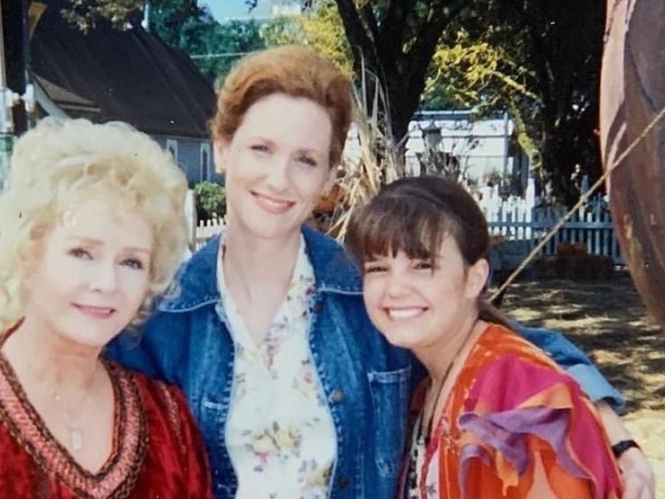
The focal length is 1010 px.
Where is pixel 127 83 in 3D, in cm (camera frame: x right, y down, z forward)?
(-619, -503, 3085)

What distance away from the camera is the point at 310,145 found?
6.35 feet

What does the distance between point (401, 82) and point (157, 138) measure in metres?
14.9

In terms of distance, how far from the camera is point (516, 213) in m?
17.2

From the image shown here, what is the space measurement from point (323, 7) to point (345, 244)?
70.6 ft

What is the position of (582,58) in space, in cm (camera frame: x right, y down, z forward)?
(510, -389, 2054)

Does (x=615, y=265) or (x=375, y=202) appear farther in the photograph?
(x=615, y=265)

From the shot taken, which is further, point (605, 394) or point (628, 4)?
point (605, 394)

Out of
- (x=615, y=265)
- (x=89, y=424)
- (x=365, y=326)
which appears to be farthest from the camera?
(x=615, y=265)

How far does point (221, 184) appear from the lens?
107ft

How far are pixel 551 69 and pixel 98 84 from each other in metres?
13.3

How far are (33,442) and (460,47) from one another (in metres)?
21.4

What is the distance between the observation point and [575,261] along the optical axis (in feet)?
47.7

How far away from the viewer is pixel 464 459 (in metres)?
1.54

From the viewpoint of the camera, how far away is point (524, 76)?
914 inches

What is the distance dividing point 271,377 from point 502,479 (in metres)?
0.58

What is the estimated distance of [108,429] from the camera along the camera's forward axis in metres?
1.66

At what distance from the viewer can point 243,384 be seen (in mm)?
1921

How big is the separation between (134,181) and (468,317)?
62cm

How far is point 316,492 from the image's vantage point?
1.89 metres

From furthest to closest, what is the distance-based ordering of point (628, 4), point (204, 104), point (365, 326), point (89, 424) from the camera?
point (204, 104) > point (365, 326) > point (89, 424) > point (628, 4)

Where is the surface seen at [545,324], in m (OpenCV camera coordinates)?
(2.09, 0.73, 9.88)

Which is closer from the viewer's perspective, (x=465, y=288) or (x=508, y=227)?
(x=465, y=288)
